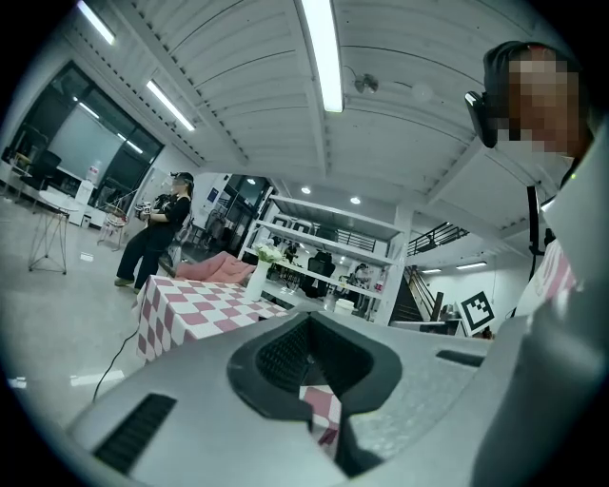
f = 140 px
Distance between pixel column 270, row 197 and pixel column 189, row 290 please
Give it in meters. Roughly 1.77 meters.
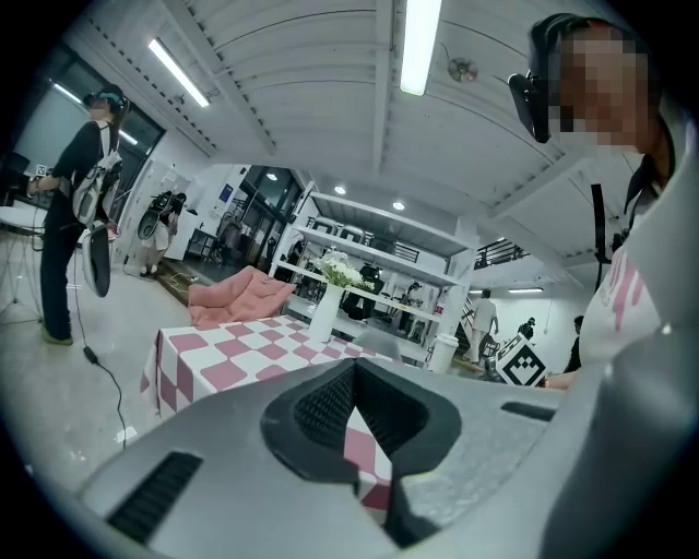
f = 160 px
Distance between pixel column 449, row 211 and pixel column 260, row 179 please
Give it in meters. Roughly 5.81 meters.
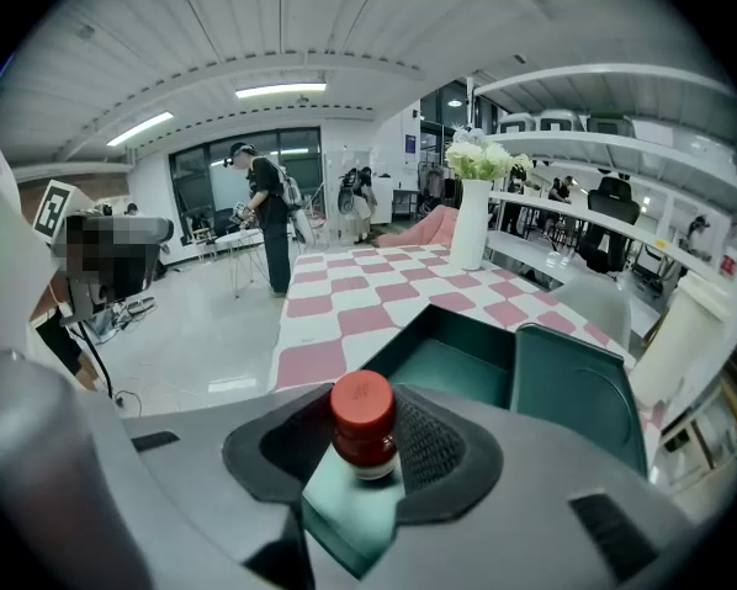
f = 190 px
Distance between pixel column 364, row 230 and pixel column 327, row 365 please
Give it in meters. Roughly 3.70 meters.
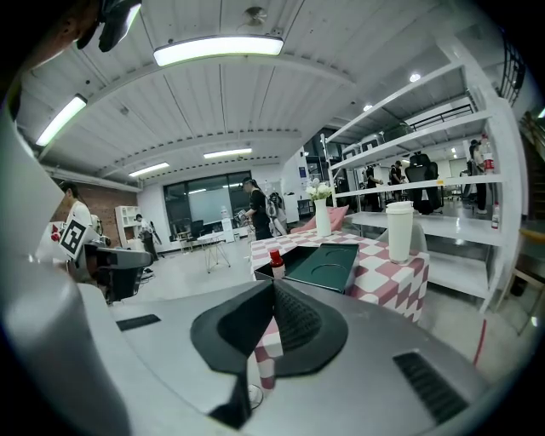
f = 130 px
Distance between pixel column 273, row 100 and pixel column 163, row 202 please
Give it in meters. Roughly 5.02 meters.
